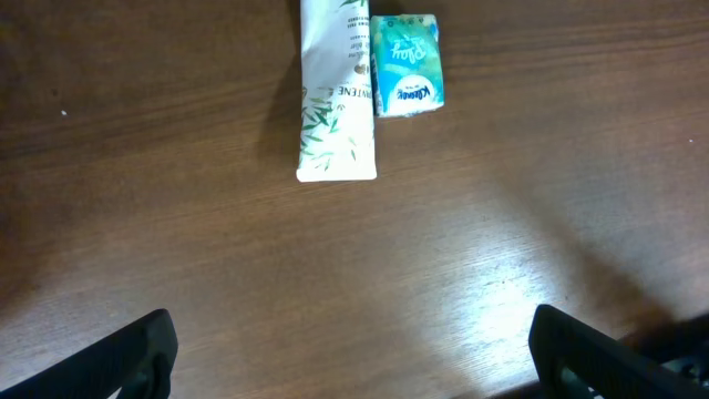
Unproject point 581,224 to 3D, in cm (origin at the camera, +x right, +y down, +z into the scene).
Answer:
(23.2, 2.5, 36.8)

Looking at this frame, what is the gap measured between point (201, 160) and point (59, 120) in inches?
3.96

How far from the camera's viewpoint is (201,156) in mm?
283

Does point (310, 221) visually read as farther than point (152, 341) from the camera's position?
Yes

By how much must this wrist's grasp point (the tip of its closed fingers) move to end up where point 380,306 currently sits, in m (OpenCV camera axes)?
(0.024, 0.063, 0.234)

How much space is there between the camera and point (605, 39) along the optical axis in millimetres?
353

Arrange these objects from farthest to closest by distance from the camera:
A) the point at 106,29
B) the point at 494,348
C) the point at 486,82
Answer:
the point at 494,348, the point at 486,82, the point at 106,29

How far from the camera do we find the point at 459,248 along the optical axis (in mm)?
341

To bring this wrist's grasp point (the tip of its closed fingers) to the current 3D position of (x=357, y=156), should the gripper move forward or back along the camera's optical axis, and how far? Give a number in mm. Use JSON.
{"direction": "forward", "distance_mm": 192}

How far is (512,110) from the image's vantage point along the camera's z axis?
338mm

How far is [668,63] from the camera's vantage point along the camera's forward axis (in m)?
0.37

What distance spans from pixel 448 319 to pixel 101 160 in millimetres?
325

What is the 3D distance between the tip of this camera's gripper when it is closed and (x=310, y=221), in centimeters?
21.6

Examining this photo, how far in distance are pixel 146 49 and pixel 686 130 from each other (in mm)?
530

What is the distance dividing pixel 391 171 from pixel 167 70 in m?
0.20

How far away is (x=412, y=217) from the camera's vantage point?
12.88 inches

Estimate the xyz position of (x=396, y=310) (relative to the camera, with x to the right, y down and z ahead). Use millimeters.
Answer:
(37, 102, 333)

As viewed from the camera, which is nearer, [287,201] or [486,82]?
[287,201]

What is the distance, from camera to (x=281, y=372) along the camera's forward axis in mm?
315

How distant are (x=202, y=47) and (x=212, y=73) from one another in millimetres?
21

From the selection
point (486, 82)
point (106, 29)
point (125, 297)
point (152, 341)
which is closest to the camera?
point (152, 341)

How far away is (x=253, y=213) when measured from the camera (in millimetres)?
296

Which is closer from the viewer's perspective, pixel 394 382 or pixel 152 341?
pixel 152 341

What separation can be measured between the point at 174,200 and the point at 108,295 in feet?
0.30

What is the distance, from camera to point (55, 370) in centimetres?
6.3

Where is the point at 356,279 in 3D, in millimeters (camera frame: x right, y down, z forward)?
(0, 71, 321)

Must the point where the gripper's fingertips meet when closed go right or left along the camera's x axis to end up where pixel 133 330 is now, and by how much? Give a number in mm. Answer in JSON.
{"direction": "left", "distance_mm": 48}
